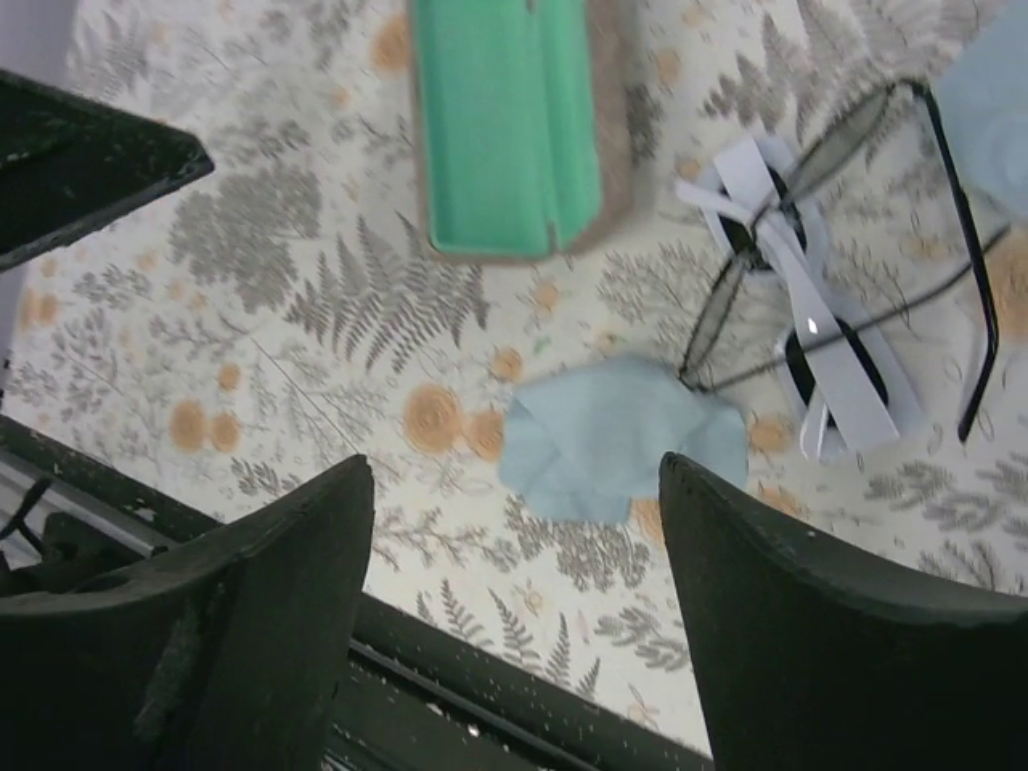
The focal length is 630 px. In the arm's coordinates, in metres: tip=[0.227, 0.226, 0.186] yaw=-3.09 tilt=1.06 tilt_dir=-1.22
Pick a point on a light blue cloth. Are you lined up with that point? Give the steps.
Light blue cloth: at (983, 92)
Where the gripper would land if lowered vertically: (687, 466)
Gap right in the image ≈ 0.129 m
Gap up in the image ≈ 0.153 m
Image right, in the arm's axes = (cos(yaw), sin(yaw)) = (cos(-3.09), sin(-3.09)) = (-0.999, -0.052)
Image up, in the arm's axes = (-sin(yaw), cos(yaw)) = (0.052, -0.999)
Move = gap right · image right + gap up · image up = 0.129 · (-0.999, -0.052) + 0.153 · (0.052, -0.999) = (-0.121, -0.160) m
Goal = tip + move = (0.227, 0.226) + (-0.121, -0.160) = (0.106, 0.066) m
Distance to move = √((-0.121)² + (-0.160)²) = 0.201 m
Lined up (within 0.02 m)? 0.201 ≥ 0.02, so no
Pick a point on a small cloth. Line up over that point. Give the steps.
Small cloth: at (590, 432)
Where the gripper would land if lowered vertically: (687, 466)
Gap right in the image ≈ -0.046 m
Gap up in the image ≈ 0.017 m
Image right, in the arm's axes = (cos(yaw), sin(yaw)) = (cos(-3.09), sin(-3.09)) = (-0.999, -0.052)
Image up, in the arm's axes = (-sin(yaw), cos(yaw)) = (0.052, -0.999)
Move = gap right · image right + gap up · image up = -0.046 · (-0.999, -0.052) + 0.017 · (0.052, -0.999) = (0.047, -0.015) m
Goal = tip + move = (0.227, 0.226) + (0.047, -0.015) = (0.274, 0.211) m
Distance to move = √(0.047² + (-0.015)²) = 0.049 m
Lined up before the move (within 0.02 m)? 0.049 ≥ 0.02, so no
